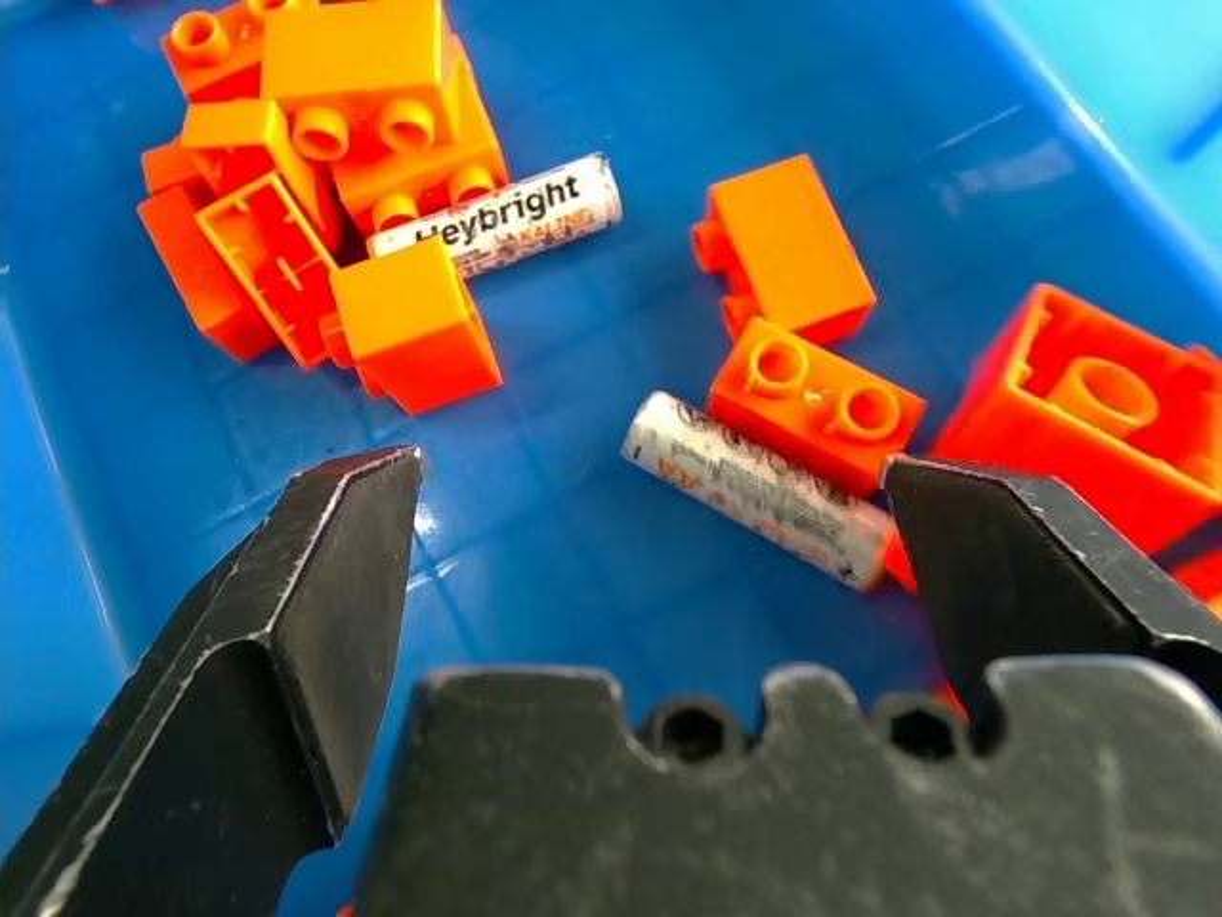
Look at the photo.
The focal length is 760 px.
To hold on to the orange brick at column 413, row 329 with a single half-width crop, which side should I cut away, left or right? right
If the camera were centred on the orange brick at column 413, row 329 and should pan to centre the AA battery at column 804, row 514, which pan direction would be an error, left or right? left
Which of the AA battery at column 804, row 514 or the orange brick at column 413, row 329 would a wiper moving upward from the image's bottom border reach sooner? the AA battery
